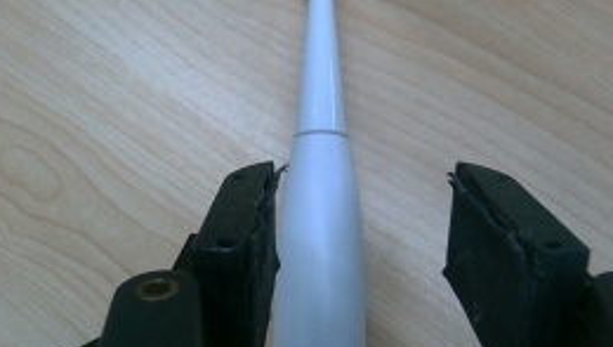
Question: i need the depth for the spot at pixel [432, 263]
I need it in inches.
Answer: About 6.0 in.

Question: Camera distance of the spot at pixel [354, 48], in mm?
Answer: About 170 mm.

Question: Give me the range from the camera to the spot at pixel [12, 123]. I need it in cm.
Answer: About 16.9 cm.

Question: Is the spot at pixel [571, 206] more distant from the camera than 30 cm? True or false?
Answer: False.

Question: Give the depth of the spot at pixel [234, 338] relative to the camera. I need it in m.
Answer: About 0.074 m.

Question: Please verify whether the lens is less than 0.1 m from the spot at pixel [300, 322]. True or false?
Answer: False.

